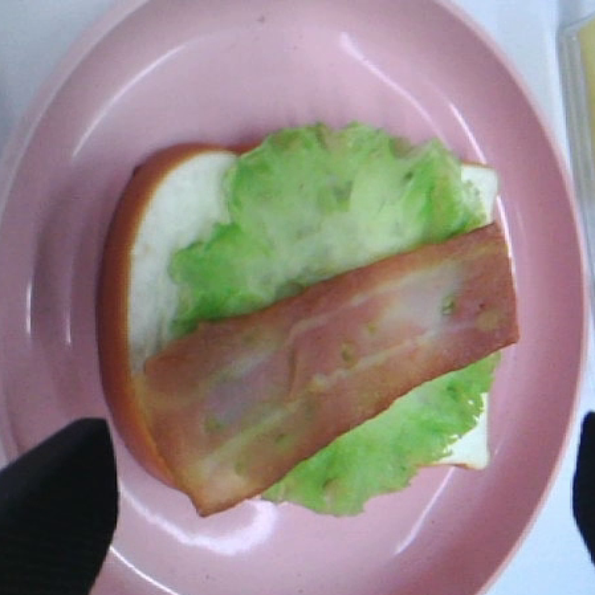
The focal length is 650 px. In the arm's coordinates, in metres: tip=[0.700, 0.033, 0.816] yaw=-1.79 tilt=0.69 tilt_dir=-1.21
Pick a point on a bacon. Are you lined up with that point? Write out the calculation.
Bacon: pixel (245, 396)
Where the gripper would land if lowered vertically: (219, 410)
Offset right in the picture ~ 0.006 m
Offset up in the picture ~ 0.003 m
Picture right, in the arm's axes = (cos(yaw), sin(yaw)) = (cos(-1.79), sin(-1.79)) = (-0.217, -0.976)
Picture up, in the arm's axes = (-sin(yaw), cos(yaw)) = (0.976, -0.217)
Move = offset right * picture right + offset up * picture up = 0.006 * (-0.217, -0.976) + 0.003 * (0.976, -0.217) = (0.002, -0.007) m
New position = tip + move = (0.700, 0.033) + (0.002, -0.007) = (0.702, 0.026) m
Distance to move = sqrt(0.002**2 + (-0.007)**2) = 0.007 m
Lined up (within 0.02 m)? 0.007 < 0.02, so yes
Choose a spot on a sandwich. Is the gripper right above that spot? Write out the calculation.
Sandwich: pixel (308, 321)
Where the gripper would land if lowered vertically: (219, 410)
Offset right in the picture ~ 0.026 m
Offset up in the picture ~ 0.022 m
Picture right, in the arm's axes = (cos(yaw), sin(yaw)) = (cos(-1.79), sin(-1.79)) = (-0.217, -0.976)
Picture up, in the arm's axes = (-sin(yaw), cos(yaw)) = (0.976, -0.217)
Move = offset right * picture right + offset up * picture up = 0.026 * (-0.217, -0.976) + 0.022 * (0.976, -0.217) = (0.016, -0.030) m
New position = tip + move = (0.700, 0.033) + (0.016, -0.030) = (0.716, 0.003) m
Distance to move = sqrt(0.016**2 + (-0.030)**2) = 0.034 m
Lined up (within 0.02 m)? 0.034 >= 0.02, so no
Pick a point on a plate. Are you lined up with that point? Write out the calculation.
Plate: pixel (216, 72)
Where the gripper would land if lowered vertically: (219, 410)
Offset right in the picture ~ 0.008 m
Offset up in the picture ~ 0.092 m
Picture right, in the arm's axes = (cos(yaw), sin(yaw)) = (cos(-1.79), sin(-1.79)) = (-0.217, -0.976)
Picture up, in the arm's axes = (-sin(yaw), cos(yaw)) = (0.976, -0.217)
Move = offset right * picture right + offset up * picture up = 0.008 * (-0.217, -0.976) + 0.092 * (0.976, -0.217) = (0.088, -0.028) m
New position = tip + move = (0.700, 0.033) + (0.088, -0.028) = (0.788, 0.005) m
Distance to move = sqrt(0.088**2 + (-0.028)**2) = 0.092 m
Lined up (within 0.02 m)? 0.092 >= 0.02, so no
